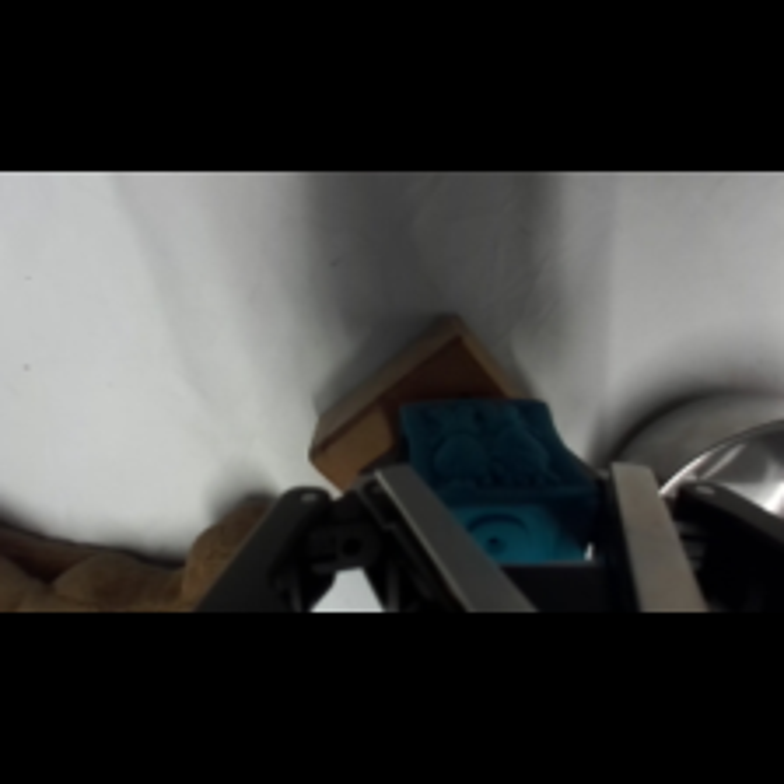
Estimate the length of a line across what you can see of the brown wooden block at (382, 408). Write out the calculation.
True span ≈ 8.4 cm
Endpoints: (313, 444), (488, 355)
Apparent span = √((488 - 313)² + (444 - 355)²) = 196 px
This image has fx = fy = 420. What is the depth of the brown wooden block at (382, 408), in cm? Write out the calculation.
Depth = focal length × true span / apparent span = 420 × 8.4 / 196 = 18.0 cm
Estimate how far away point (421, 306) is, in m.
0.195
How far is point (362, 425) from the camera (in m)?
0.177
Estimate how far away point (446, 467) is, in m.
0.127
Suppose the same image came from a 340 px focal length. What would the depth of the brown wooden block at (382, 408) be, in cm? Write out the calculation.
Depth = focal length × true span / apparent span = 340 × 8.4 / 196 = 14.6 cm
